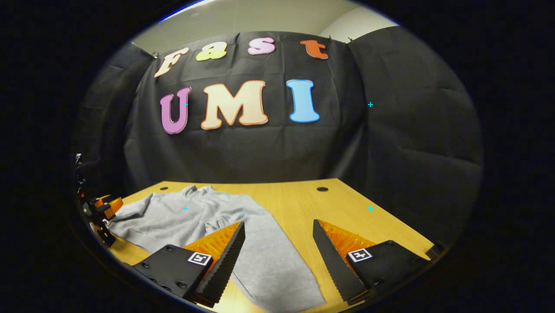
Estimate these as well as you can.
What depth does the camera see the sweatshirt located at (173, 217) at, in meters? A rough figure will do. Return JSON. {"answer_m": 0.29}
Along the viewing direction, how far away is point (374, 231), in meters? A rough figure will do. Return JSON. {"answer_m": 0.24}
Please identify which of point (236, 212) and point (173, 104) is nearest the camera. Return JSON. {"answer": "point (236, 212)"}
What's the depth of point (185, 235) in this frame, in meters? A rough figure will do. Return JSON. {"answer_m": 0.24}
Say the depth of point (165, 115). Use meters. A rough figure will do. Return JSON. {"answer_m": 0.62}
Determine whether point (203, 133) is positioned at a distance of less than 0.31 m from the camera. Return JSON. {"answer": false}
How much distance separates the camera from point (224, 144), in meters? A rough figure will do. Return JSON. {"answer_m": 0.68}
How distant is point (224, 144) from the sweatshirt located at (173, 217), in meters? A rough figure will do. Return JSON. {"answer_m": 0.48}
